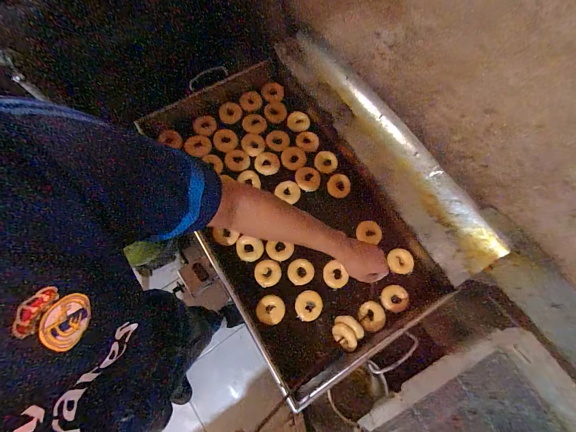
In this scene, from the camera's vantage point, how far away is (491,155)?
0.570 metres

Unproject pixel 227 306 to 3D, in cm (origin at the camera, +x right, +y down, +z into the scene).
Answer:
(-31.9, 47.8, 147.4)

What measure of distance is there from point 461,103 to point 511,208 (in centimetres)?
24.6

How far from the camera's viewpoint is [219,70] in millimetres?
845

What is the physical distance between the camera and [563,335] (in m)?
0.631

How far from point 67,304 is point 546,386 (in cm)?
94.9

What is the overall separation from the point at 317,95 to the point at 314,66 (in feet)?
0.260

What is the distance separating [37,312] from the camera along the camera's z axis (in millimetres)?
218

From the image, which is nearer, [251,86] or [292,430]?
[251,86]

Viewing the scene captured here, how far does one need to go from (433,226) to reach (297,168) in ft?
1.340

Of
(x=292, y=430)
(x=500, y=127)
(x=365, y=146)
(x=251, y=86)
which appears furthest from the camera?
(x=292, y=430)

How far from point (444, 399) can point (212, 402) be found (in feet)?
3.640

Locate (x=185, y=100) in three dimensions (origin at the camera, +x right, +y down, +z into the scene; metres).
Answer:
(-0.312, -0.351, 0.852)

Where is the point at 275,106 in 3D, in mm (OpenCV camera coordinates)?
(-40, -358, 912)

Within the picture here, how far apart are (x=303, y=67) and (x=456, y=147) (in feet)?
1.555

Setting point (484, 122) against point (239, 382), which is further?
point (239, 382)

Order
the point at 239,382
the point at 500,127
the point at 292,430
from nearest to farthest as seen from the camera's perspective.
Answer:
the point at 500,127 → the point at 292,430 → the point at 239,382

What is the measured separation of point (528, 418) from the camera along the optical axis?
2.141ft

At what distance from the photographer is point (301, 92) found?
86.8 cm

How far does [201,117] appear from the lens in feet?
2.896

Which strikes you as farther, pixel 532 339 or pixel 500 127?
pixel 532 339

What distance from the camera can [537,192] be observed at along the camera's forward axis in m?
0.532

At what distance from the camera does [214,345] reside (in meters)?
1.452
